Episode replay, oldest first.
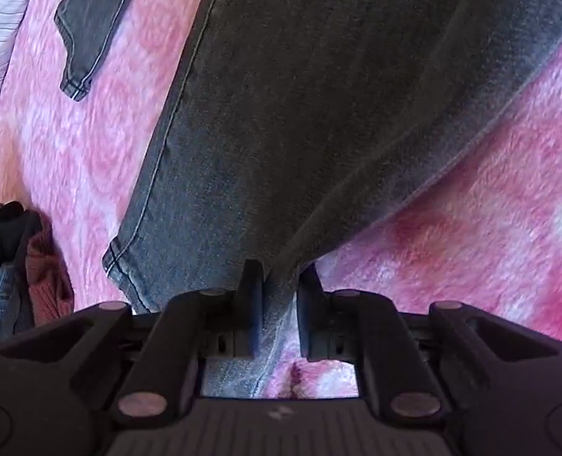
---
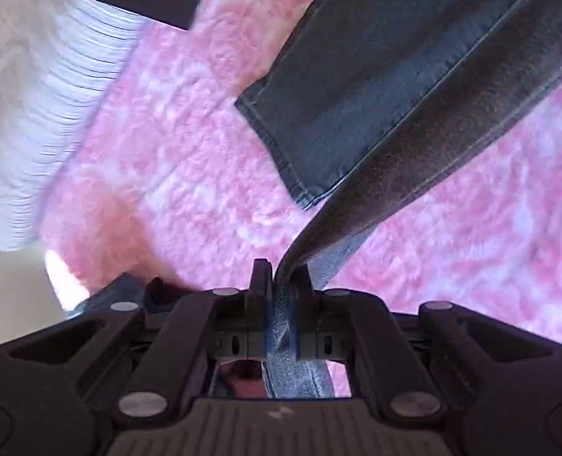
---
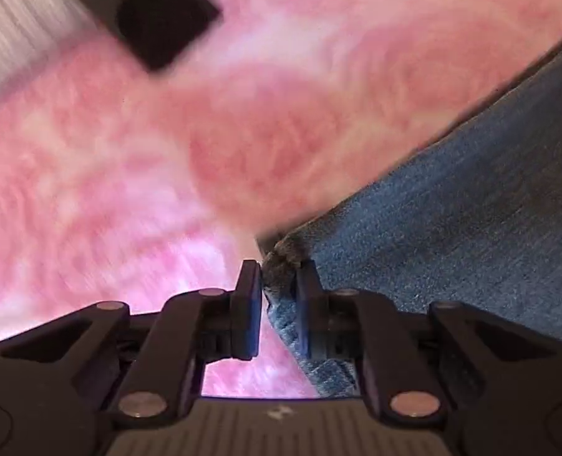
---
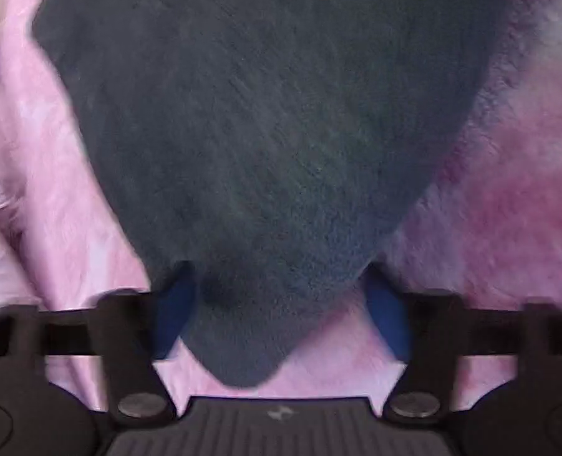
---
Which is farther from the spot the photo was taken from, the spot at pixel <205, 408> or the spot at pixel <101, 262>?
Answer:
the spot at pixel <101, 262>
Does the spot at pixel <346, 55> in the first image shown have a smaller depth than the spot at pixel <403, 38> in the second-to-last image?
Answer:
yes
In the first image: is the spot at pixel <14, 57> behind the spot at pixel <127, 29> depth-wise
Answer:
yes
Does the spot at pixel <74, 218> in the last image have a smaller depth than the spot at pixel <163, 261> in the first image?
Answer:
no
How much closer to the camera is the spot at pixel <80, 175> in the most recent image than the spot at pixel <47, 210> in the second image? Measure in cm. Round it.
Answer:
51 cm
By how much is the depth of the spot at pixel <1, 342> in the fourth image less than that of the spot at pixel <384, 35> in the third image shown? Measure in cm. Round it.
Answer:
19 cm
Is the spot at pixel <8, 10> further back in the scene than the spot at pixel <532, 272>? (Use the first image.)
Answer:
yes
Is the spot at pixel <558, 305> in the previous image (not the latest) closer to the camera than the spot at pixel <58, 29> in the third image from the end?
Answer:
yes
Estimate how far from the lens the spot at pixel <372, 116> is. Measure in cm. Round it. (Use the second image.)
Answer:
37 cm
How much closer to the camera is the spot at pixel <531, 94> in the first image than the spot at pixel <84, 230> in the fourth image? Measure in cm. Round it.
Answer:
24 cm
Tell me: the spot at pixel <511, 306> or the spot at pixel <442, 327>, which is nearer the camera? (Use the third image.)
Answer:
the spot at pixel <442, 327>
